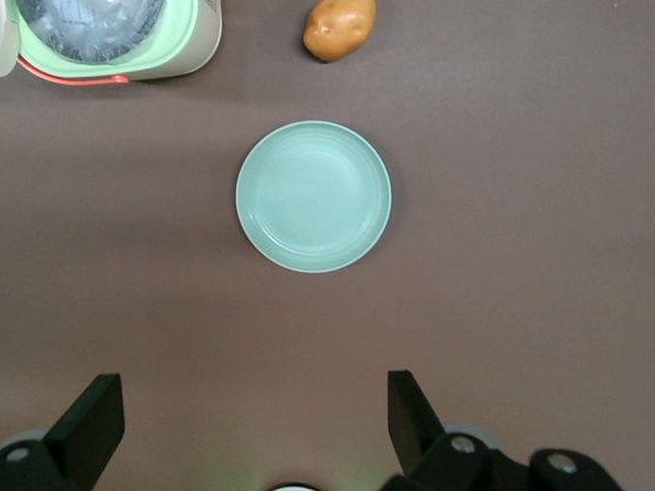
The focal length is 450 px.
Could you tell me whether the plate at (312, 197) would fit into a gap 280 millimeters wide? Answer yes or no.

Yes

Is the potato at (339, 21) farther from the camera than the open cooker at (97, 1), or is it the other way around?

The potato

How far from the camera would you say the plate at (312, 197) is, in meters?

0.591 meters

